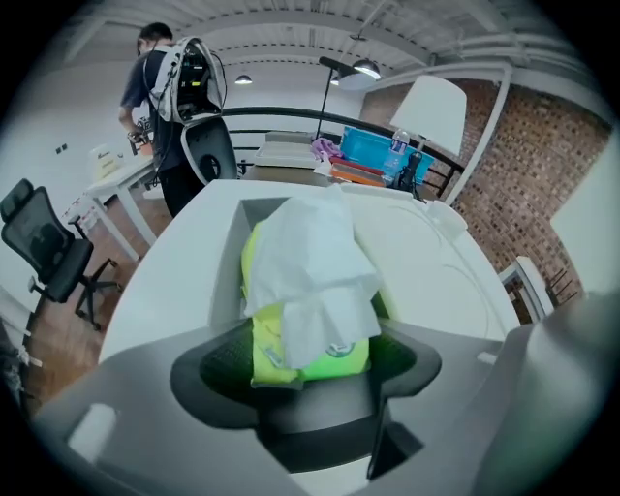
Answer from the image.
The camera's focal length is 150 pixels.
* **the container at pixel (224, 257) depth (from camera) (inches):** 4.7
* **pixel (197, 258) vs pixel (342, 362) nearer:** pixel (342, 362)
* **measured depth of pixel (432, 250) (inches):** 5.4
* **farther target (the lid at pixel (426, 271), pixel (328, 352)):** lid at pixel (426, 271)
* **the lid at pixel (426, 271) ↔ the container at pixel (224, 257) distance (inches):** 7.3
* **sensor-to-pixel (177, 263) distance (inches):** 6.4
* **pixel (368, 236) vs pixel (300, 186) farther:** pixel (300, 186)
